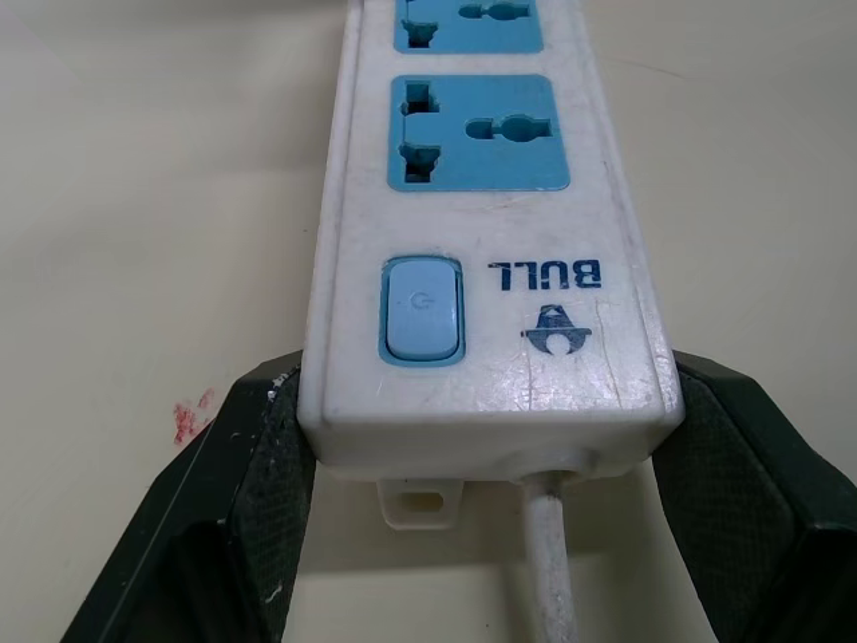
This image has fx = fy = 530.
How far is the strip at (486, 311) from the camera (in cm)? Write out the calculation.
Actual size: about 5.6 cm
Endpoints: (312, 290), (664, 334)
Size in pixels = sqrt((664 - 312)^2 + (334 - 290)^2) = 355 px
Distance from the camera = focal length * actual size / size in pixels = 530 * 5.6 / 355 = 8.4 cm
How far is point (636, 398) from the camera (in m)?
0.075
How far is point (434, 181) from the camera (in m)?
0.097
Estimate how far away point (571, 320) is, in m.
0.081
